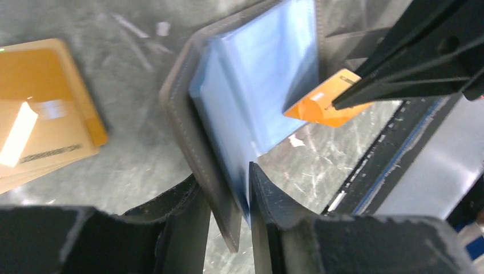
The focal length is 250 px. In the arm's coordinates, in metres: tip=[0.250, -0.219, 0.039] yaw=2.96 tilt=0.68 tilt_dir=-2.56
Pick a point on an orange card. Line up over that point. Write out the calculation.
Orange card: pixel (319, 104)
Going straight down, the gripper lands at: (210, 146)
Gap right in the image: about 0.081 m
Gap up in the image: about 0.025 m
Image right, in the arm's axes = (cos(yaw), sin(yaw)) = (cos(2.96), sin(2.96)) = (-0.984, 0.181)
Image up, in the arm's axes = (-sin(yaw), cos(yaw)) = (-0.181, -0.984)
Move = gap right * image right + gap up * image up = 0.081 * (-0.984, 0.181) + 0.025 * (-0.181, -0.984) = (-0.084, -0.010) m
Target = tip + move = (0.250, -0.219) + (-0.084, -0.010) = (0.166, -0.229) m
Length of the move = sqrt((-0.084)^2 + (-0.010)^2) = 0.085 m
Lined up before the move (within 0.02 m)? 0.085 >= 0.02, so no
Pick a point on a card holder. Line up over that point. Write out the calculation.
Card holder: pixel (263, 80)
Going straight down, the gripper lands at: (210, 146)
Gap right in the image: about 0.038 m
Gap up in the image: about 0.045 m
Image right, in the arm's axes = (cos(yaw), sin(yaw)) = (cos(2.96), sin(2.96)) = (-0.984, 0.181)
Image up, in the arm's axes = (-sin(yaw), cos(yaw)) = (-0.181, -0.984)
Move = gap right * image right + gap up * image up = 0.038 * (-0.984, 0.181) + 0.045 * (-0.181, -0.984) = (-0.046, -0.037) m
Target = tip + move = (0.250, -0.219) + (-0.046, -0.037) = (0.204, -0.256) m
Length of the move = sqrt((-0.046)^2 + (-0.037)^2) = 0.059 m
Lined up before the move (within 0.02 m)? 0.059 >= 0.02, so no
